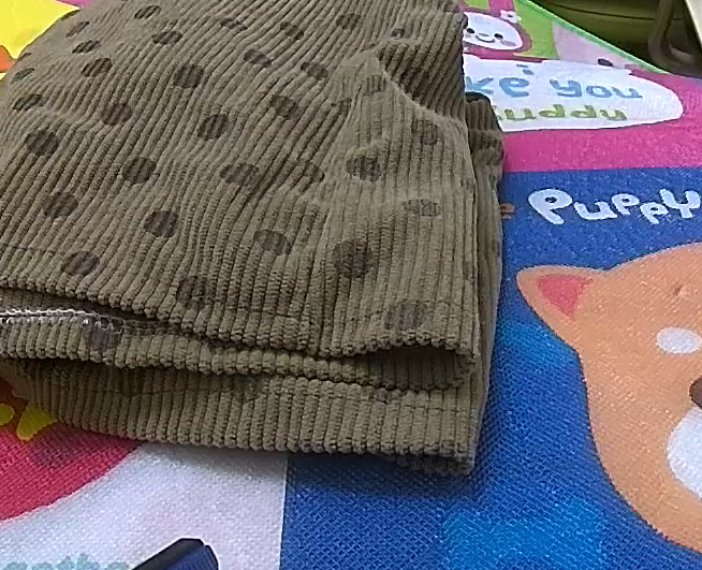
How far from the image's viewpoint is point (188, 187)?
202 mm

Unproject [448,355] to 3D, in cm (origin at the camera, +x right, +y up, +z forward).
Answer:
(2.1, -1.6, 17.4)

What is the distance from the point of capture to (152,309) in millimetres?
179

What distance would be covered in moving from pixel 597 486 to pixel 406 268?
2.56 inches

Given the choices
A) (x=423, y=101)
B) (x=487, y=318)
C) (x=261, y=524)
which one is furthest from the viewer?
(x=423, y=101)

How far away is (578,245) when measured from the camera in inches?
9.72

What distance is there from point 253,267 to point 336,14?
0.400 ft

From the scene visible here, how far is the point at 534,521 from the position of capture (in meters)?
0.155

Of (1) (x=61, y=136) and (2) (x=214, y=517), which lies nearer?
(2) (x=214, y=517)

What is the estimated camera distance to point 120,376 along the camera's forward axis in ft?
0.606

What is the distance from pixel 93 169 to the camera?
0.683ft

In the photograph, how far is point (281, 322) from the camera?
179 mm

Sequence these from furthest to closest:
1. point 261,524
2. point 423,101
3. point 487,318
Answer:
point 423,101 > point 487,318 > point 261,524

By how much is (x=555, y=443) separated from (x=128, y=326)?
0.334 feet

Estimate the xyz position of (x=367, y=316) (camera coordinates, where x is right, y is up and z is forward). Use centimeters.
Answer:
(0.4, -0.7, 17.7)

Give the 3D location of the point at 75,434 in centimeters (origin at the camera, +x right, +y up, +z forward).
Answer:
(-7.0, -3.6, 19.1)

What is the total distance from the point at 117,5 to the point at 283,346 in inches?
6.39

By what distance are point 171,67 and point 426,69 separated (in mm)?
78

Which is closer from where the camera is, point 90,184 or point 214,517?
point 214,517

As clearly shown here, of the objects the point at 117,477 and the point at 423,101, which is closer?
the point at 117,477

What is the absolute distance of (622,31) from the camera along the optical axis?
1.236 m

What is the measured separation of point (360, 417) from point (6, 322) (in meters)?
0.091

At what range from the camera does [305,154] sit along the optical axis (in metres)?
0.209
